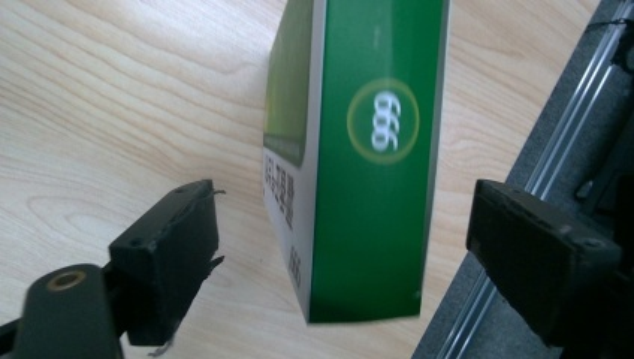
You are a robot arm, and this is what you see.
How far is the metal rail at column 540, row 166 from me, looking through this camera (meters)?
Roughly 0.983m.

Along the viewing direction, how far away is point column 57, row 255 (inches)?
That's 7.5in.

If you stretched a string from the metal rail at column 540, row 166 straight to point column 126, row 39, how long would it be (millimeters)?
Around 1126mm.

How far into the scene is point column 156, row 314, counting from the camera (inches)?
It's roughly 2.6in from the lens.

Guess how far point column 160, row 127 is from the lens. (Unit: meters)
About 0.190m.

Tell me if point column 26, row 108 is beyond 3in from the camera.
yes

